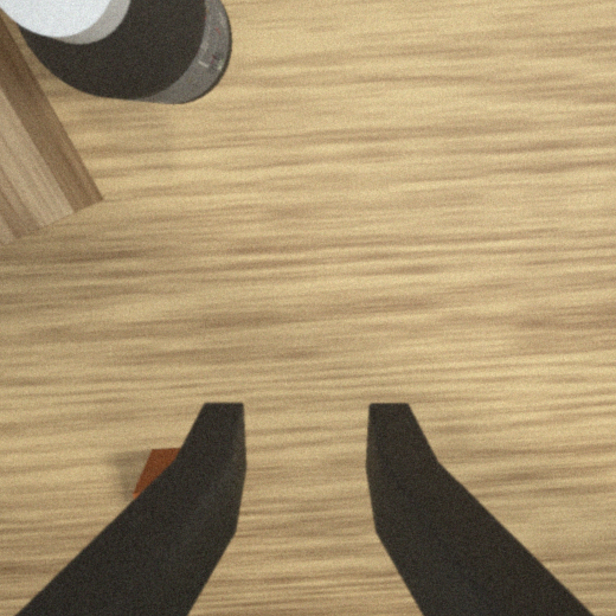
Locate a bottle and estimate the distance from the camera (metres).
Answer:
(123,34), 0.142 metres

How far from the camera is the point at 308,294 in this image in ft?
0.912

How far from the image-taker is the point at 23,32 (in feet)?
0.510

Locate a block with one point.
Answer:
(20, 142)

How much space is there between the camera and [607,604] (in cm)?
35.5

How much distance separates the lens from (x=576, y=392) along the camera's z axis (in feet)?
0.986

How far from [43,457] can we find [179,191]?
17.5cm

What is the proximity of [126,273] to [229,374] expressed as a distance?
0.076m

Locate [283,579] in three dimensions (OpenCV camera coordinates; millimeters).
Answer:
(-16, 173, 342)

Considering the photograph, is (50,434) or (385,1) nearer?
(385,1)

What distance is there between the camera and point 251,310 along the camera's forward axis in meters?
0.280

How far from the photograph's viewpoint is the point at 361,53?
241 millimetres

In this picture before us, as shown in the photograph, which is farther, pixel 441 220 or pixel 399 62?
pixel 441 220

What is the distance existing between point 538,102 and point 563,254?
0.248 feet

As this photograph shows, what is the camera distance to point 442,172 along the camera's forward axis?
0.849ft

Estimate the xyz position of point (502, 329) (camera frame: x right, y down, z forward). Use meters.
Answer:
(0.104, 0.012, 0.287)

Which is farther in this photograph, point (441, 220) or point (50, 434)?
point (50, 434)

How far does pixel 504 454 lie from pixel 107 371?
9.05 inches

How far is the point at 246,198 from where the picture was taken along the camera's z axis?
26.1 cm
